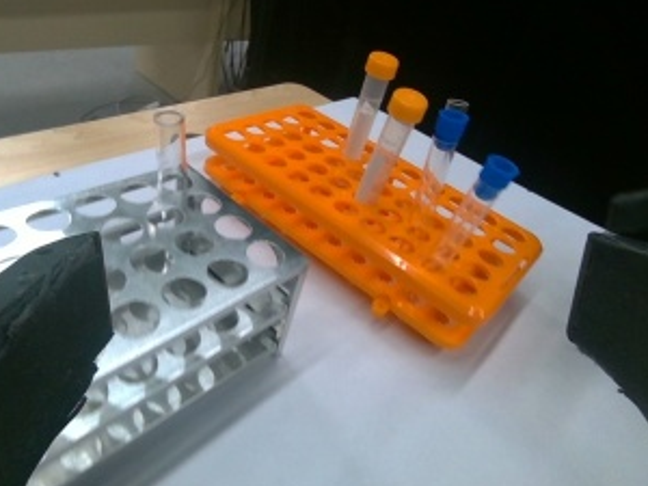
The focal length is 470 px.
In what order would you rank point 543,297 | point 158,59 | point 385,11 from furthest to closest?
point 158,59 > point 385,11 > point 543,297

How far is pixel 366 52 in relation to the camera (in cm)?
131.8

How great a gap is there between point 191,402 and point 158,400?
23 millimetres

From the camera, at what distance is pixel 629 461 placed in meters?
0.28

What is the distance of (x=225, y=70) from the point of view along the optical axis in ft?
6.00

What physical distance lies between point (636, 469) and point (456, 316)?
13.0cm

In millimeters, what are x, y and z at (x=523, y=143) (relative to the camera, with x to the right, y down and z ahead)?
(456, -228, 1108)

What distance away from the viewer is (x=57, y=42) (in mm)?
1363

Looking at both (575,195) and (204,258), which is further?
(575,195)

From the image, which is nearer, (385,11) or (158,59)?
(385,11)

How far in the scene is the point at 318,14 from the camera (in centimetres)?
136.5

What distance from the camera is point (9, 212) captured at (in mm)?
200

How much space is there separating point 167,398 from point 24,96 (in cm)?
201.0

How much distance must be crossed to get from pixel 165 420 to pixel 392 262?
155 mm

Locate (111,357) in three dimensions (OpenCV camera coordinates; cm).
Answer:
(-7.5, 4.0, 16.0)

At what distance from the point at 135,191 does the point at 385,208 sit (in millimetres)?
169

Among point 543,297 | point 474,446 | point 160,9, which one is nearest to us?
point 474,446

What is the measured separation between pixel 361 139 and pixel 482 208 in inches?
5.40

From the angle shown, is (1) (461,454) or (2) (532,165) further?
(2) (532,165)

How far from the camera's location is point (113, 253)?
0.646 feet

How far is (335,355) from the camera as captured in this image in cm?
28.3

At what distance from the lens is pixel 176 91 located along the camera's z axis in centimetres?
196.7

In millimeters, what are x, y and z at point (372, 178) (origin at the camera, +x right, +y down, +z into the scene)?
(31, -43, 313)
